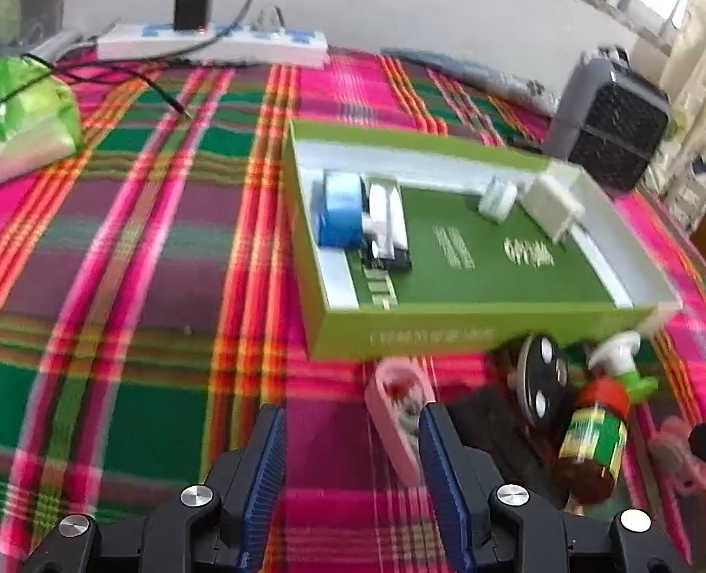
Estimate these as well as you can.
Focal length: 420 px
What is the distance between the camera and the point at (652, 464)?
0.171 meters
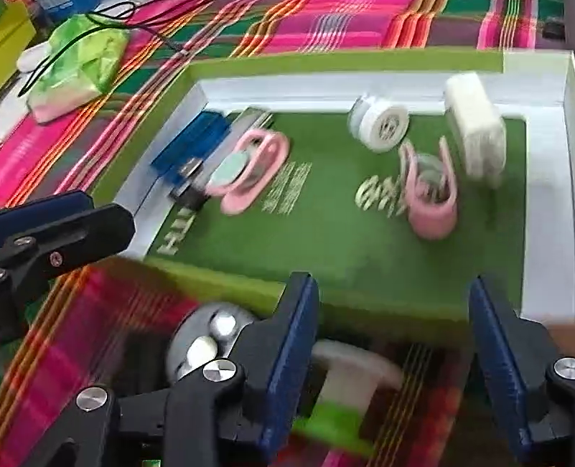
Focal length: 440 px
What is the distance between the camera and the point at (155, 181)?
0.269 meters
